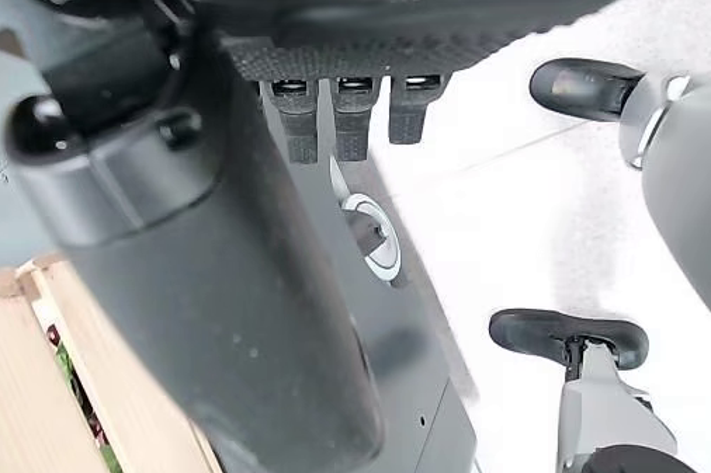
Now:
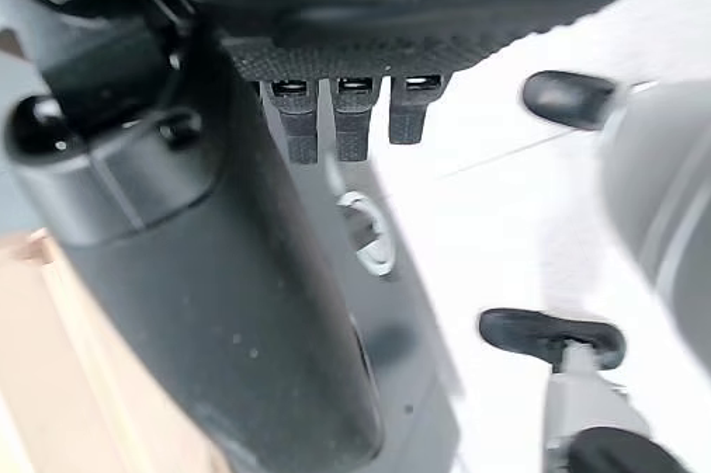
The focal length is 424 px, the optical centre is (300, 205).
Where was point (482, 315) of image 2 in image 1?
[493, 316]
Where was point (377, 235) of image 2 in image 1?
[383, 238]
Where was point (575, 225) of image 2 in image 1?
[588, 221]
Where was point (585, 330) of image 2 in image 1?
[603, 329]
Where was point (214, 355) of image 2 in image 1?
on the gripper
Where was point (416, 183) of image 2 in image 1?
[421, 183]
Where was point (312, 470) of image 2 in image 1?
on the gripper
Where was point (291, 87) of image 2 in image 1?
on the gripper
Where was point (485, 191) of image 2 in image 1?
[493, 189]
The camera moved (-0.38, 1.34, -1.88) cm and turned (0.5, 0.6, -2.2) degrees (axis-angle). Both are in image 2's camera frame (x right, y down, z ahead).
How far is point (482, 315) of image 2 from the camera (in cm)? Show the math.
In image 1: (493, 316)
Lens distortion: small
Corrected for the turn = (493, 316) rotated by (-0.5, -0.6, 2.2) degrees = (484, 327)
Shift in y = 327 - 315 = 12 px
Pixels from centre = 327 - 205 = 122 px
Depth = (focal length · move down - pixels from centre · move ahead) / shift = (424 · 1.34 - 122 · (-1.88)) / 12 = (568.16 - (-229.36)) / 12 = 797.52 / 12 = 66.5 cm
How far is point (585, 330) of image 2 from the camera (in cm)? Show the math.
In image 1: (603, 329)
Lens distortion: small
Corrected for the turn = (603, 329) rotated by (-0.5, -0.6, 2.2) degrees = (592, 344)
Shift in y = 344 - 330 = 14 px
Pixels from centre = 344 - 205 = 139 px
Depth = (focal length · move down - pixels from centre · move ahead) / shift = (424 · 1.34 - 139 · (-1.88)) / 14 = (568.16 - (-261.32)) / 14 = 829.48 / 14 = 59.2 cm
